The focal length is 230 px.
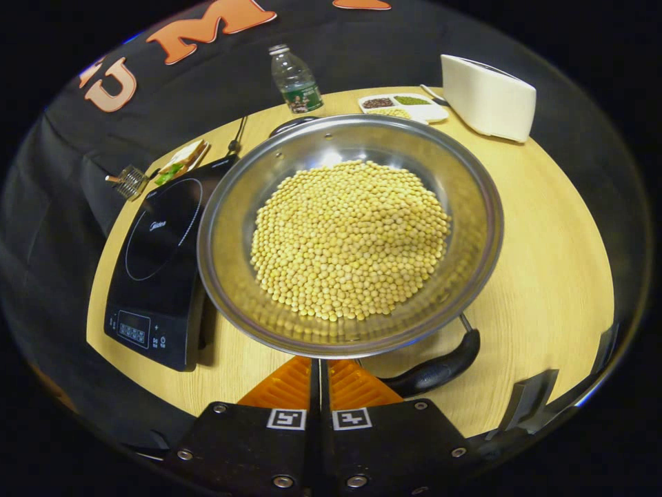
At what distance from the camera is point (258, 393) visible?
0.08 meters

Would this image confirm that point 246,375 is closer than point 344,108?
Yes

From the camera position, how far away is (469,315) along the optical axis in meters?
0.15

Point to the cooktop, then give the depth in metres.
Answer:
[159,269], 0.200 metres

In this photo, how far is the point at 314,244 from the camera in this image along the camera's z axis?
189mm

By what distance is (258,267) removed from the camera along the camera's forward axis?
0.617 ft

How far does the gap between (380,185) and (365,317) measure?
0.14 m

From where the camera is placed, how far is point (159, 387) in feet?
0.56

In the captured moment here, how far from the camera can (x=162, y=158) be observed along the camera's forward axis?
1.769 feet

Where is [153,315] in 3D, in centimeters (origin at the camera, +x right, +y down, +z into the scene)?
(-19.0, 8.2, 16.9)

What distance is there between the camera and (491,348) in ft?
0.44

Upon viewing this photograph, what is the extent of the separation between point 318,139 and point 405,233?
0.14 metres

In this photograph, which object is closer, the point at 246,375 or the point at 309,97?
the point at 246,375

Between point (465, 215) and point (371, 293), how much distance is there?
0.10 m

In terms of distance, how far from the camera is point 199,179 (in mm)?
268

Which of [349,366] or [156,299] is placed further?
[156,299]

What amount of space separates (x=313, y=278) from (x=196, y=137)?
2.277ft

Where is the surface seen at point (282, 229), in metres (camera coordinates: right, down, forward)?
(-0.045, -0.020, 0.202)
